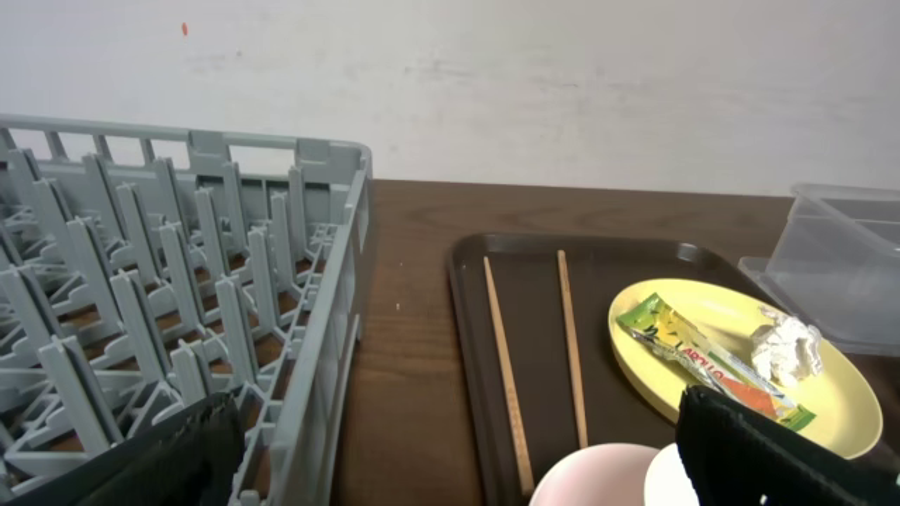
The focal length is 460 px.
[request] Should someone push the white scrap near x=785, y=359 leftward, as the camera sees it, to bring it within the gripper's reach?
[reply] Yes
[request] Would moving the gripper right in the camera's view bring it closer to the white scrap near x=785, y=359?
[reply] Yes
